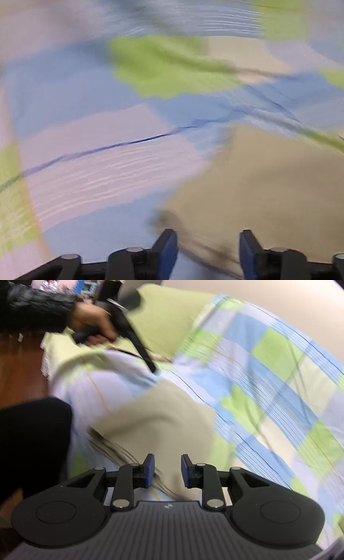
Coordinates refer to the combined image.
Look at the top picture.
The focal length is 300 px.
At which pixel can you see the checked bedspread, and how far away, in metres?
(82,162), 0.280 metres

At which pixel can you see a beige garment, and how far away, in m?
[310,195], 0.260 m

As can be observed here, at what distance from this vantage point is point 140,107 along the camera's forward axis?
1.196ft

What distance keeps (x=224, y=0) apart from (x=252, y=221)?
1.391 feet

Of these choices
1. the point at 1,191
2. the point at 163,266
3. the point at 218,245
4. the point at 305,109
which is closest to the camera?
the point at 163,266

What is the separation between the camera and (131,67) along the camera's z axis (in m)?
0.426

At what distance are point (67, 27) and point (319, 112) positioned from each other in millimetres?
365

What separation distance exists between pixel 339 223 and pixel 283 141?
0.390 feet

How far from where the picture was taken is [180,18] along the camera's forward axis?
0.460 metres

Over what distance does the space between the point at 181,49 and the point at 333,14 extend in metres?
0.491

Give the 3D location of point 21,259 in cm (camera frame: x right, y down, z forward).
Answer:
(-11.9, 8.7, 19.7)

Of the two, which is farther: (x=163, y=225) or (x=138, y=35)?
(x=138, y=35)

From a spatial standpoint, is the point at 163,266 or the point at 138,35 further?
the point at 138,35

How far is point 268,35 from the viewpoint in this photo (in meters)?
0.579

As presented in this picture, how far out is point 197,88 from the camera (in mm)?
411

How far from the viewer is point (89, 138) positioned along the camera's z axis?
12.31 inches

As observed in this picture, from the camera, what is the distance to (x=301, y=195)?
26.1cm

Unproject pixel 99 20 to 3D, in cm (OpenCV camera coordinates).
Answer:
(-10.6, -17.0, 39.8)

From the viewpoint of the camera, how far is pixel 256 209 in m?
0.247
